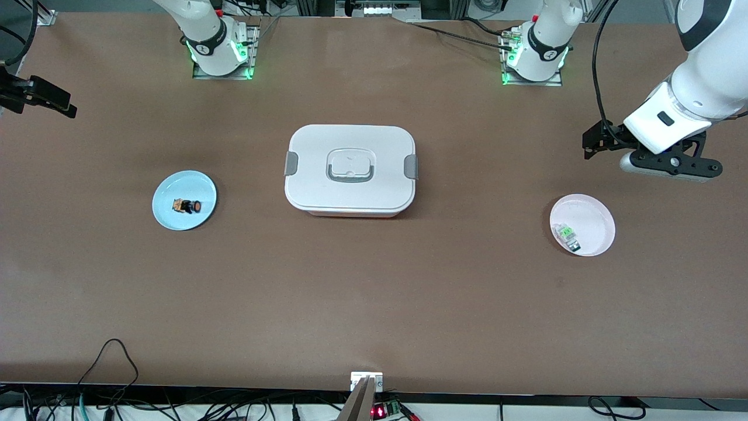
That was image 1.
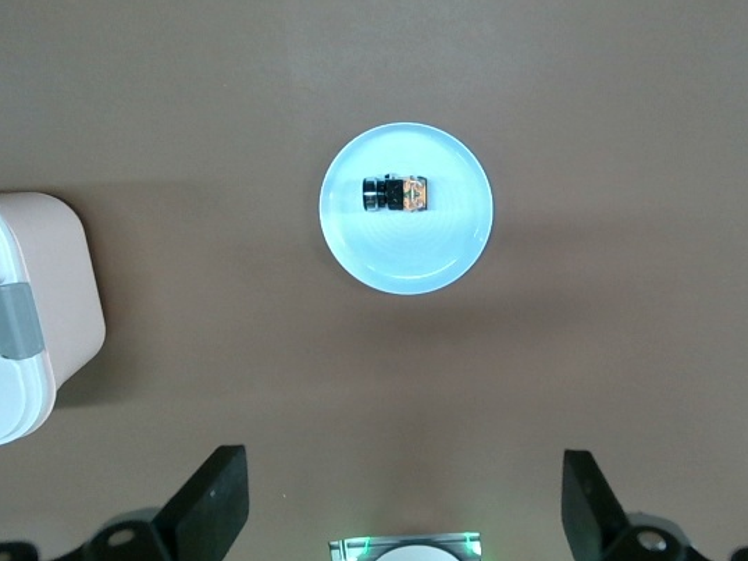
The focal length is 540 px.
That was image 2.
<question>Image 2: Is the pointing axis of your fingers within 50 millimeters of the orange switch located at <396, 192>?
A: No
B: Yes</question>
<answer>A</answer>
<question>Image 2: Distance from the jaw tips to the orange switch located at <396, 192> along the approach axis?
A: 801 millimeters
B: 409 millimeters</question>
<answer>B</answer>
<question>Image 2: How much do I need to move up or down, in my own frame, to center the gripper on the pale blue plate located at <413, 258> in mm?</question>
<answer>18 millimeters up.</answer>
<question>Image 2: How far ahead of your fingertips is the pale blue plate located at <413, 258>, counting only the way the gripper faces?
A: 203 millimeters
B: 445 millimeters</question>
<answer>B</answer>
